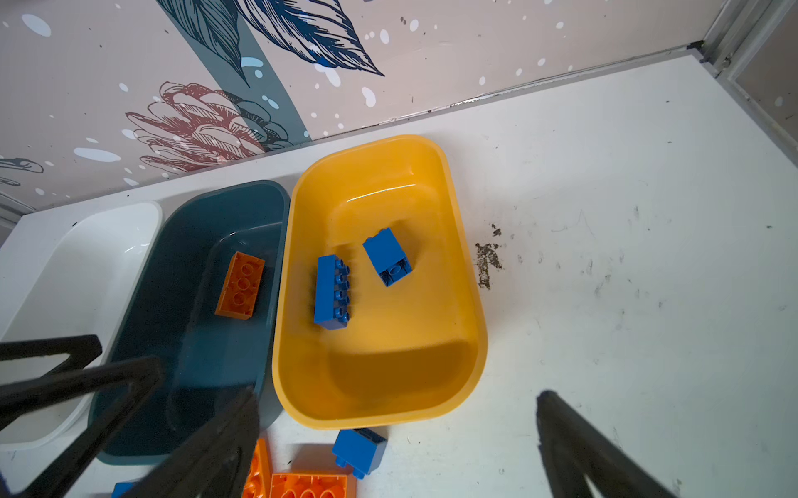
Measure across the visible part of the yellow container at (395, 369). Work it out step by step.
Real size ≈ 24.6 cm
Edge pixels: (345, 150), (391, 424)
Apparent size = √((391 − 345)² + (424 − 150)²) = 278 px
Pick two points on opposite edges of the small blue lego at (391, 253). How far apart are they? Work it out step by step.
Real size ≈ 3.1 cm
Edge pixels: (373, 265), (401, 248)
Apparent size = √((401 − 373)² + (265 − 248)²) = 33 px
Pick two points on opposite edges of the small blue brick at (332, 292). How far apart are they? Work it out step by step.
Real size ≈ 3.0 cm
Edge pixels: (316, 292), (347, 292)
Apparent size = 347 − 316 = 31 px
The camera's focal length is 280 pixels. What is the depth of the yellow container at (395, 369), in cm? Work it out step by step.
Distance from the camera = focal length × real size / apparent size = 280 × 24.6 / 278 = 24.8 cm
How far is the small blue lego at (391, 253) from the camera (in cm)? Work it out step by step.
Distance from the camera = focal length × real size / apparent size = 280 × 3.1 / 33 = 26.3 cm
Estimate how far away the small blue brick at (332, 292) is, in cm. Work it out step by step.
Distance from the camera = focal length × real size / apparent size = 280 × 3.0 / 31 = 27.1 cm
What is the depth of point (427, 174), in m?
0.315
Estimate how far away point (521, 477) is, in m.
0.203
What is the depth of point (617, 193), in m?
0.281
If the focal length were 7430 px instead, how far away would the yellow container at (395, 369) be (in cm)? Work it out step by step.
Distance from the camera = focal length × real size / apparent size = 7430 × 24.6 / 278 = 657.5 cm
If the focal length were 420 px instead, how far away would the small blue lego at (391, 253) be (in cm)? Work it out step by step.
Distance from the camera = focal length × real size / apparent size = 420 × 3.1 / 33 = 39.5 cm
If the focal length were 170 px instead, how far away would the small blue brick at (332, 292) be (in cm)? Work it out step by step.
Distance from the camera = focal length × real size / apparent size = 170 × 3.0 / 31 = 16.5 cm
